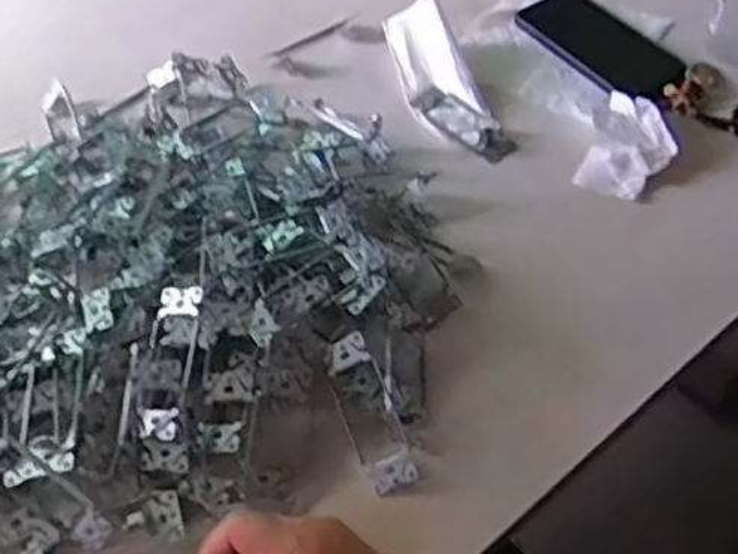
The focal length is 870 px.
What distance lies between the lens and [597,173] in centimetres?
73.1

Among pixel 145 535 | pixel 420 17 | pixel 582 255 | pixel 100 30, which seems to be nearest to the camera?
pixel 145 535

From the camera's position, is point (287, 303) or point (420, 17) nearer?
point (287, 303)

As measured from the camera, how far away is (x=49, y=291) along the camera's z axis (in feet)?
2.001

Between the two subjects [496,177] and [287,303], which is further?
[496,177]

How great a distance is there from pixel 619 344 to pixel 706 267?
0.316ft

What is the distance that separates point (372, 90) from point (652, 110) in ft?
0.814

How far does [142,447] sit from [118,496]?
1.35 inches

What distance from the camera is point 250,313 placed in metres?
0.606

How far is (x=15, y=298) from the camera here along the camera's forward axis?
652 millimetres

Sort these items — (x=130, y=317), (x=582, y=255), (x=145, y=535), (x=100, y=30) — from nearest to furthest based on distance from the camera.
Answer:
(x=145, y=535) → (x=130, y=317) → (x=582, y=255) → (x=100, y=30)

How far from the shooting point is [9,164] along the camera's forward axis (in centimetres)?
77.3

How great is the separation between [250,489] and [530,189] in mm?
345

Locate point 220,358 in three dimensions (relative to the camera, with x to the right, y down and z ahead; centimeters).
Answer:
(-10.6, 5.8, 61.8)

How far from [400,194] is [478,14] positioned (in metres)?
0.288

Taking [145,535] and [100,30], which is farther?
[100,30]

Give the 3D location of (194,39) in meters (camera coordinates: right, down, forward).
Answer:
(-0.187, -0.254, 0.931)

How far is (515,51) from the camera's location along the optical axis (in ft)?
2.759

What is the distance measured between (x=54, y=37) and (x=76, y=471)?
53.5cm

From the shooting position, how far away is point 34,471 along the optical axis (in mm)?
545

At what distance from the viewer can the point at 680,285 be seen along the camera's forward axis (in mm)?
725

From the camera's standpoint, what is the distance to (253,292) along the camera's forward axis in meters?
0.630

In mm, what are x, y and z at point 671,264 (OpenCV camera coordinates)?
(253, -11, 724)
